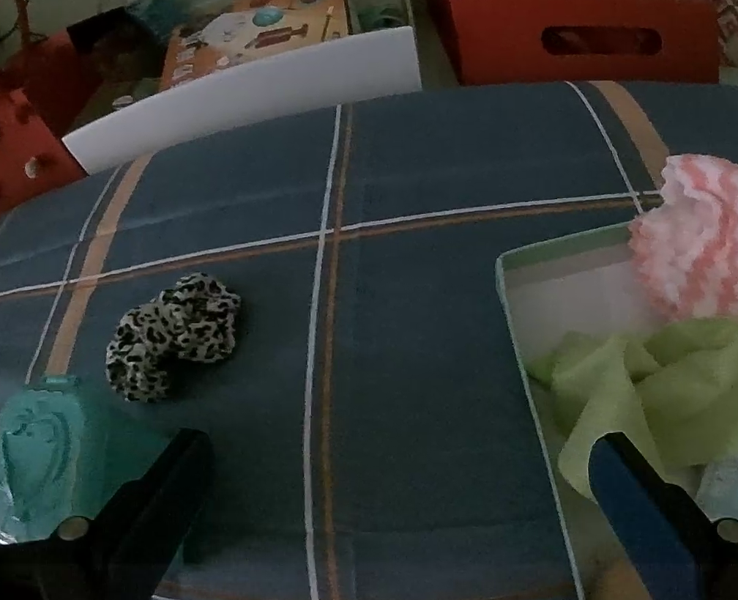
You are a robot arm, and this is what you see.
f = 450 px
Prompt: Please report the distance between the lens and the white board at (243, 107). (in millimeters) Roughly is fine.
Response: 398

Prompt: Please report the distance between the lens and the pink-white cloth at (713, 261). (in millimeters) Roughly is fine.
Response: 165

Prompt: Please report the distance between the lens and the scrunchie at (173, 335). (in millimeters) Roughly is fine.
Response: 231

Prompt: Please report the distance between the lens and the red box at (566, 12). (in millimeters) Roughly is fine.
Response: 362

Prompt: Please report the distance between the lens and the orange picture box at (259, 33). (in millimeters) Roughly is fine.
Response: 432

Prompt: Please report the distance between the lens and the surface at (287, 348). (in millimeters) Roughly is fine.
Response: 242

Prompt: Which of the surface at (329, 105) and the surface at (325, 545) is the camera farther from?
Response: surface at (329, 105)

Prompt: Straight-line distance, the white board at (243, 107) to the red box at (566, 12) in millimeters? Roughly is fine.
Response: 342

